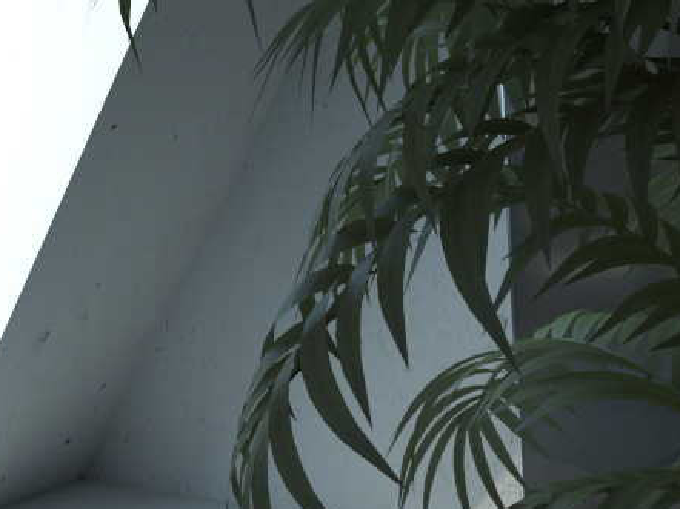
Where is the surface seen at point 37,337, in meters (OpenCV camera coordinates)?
(-0.52, 0.14, 2.34)

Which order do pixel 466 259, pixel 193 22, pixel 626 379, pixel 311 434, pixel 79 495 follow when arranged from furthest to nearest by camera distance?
pixel 79 495, pixel 311 434, pixel 193 22, pixel 626 379, pixel 466 259

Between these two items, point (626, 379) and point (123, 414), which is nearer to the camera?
point (626, 379)

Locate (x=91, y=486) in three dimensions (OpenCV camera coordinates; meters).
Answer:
(-0.51, 0.47, 2.76)

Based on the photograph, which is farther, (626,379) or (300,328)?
(626,379)

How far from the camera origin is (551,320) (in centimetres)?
217

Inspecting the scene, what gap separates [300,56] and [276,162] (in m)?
0.20

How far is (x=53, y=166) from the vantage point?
213 cm

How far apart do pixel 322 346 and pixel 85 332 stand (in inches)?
74.8

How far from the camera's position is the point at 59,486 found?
278 centimetres

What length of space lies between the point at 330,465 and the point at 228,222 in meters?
0.48

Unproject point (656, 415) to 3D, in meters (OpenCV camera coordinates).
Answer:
(0.48, 0.24, 2.09)

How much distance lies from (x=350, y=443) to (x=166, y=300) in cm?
202

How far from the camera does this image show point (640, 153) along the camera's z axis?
63 centimetres

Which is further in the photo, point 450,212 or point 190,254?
point 190,254

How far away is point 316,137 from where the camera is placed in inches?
93.5

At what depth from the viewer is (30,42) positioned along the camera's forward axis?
6.97 feet

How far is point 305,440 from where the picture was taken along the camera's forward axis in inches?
97.7

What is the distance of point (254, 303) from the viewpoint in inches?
98.6

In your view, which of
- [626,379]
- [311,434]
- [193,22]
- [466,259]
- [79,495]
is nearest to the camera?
[466,259]

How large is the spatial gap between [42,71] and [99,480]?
3.35ft

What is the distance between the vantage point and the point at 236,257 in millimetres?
2516

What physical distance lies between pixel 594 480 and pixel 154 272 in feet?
5.76
